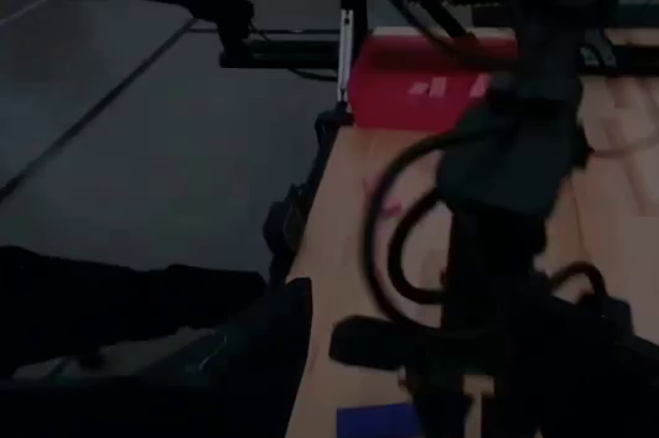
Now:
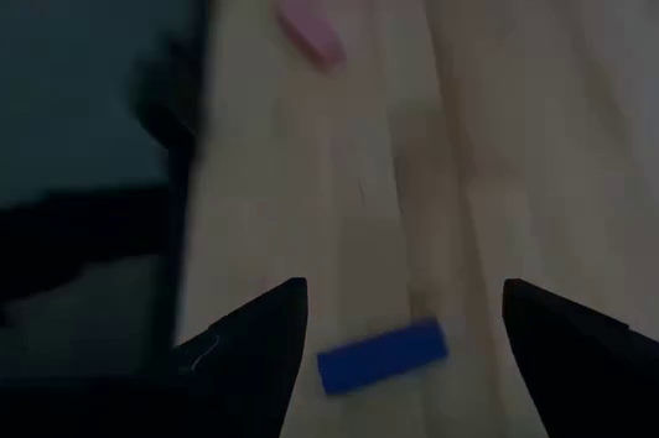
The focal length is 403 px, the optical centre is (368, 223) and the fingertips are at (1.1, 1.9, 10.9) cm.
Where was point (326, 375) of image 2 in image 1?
[339, 423]
